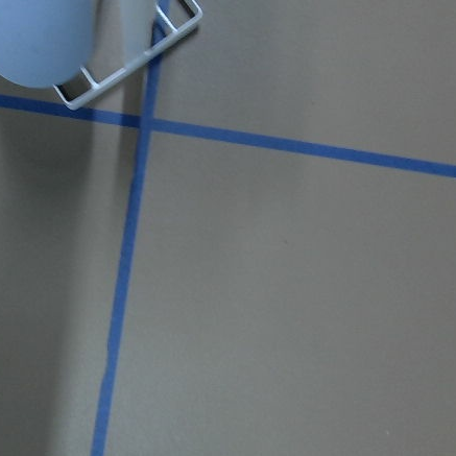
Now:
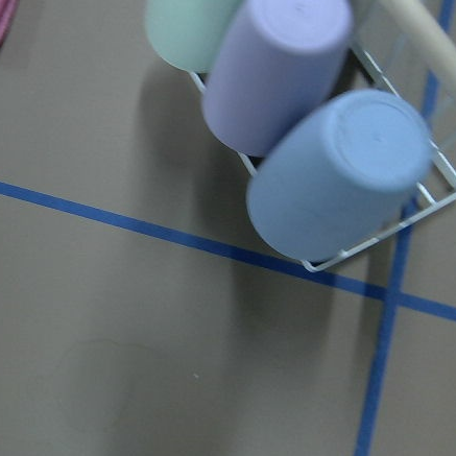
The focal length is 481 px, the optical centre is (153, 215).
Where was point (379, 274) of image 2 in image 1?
[133, 105]
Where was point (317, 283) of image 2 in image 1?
[78, 119]
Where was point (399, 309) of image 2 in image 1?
[152, 133]
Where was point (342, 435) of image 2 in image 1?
[109, 250]
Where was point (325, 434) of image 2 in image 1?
[93, 251]
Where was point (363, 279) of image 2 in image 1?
[120, 110]
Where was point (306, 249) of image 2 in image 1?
[22, 70]
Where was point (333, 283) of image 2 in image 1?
[93, 118]
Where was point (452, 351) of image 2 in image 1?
[199, 164]
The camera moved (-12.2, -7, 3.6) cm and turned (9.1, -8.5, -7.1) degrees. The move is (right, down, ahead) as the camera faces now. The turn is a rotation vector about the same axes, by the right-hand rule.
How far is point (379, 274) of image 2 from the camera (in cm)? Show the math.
Match in image 1: (133, 105)
Lens distortion: small
Corrected for the turn = (133, 105) rotated by (-9.1, 8.5, 7.1) degrees = (213, 185)
Parallax in x = 213 − 379 = -166 px
Pixels from centre = 213 − 153 = 60 px
Depth = (focal length × move right − pixels from centre × move ahead) ÷ parallax = (481 × (-12.2) − 60 × 3.6) ÷ (-166) = (-5868.2 − 216) ÷ (-166) = -6084.2 ÷ (-166) = 36.7 cm
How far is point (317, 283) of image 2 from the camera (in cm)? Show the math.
Match in image 1: (78, 119)
Lens distortion: small
Corrected for the turn = (78, 119) rotated by (-9.1, 8.5, 7.1) degrees = (158, 193)
Parallax in x = 158 − 317 = -159 px
Pixels from centre = 158 − 153 = 5 px
Depth = (focal length × move right − pixels from centre × move ahead) ÷ parallax = (481 × (-12.2) − 5 × 3.6) ÷ (-159) = (-5868.2 − 18) ÷ (-159) = -5886.2 ÷ (-159) = 37.0 cm
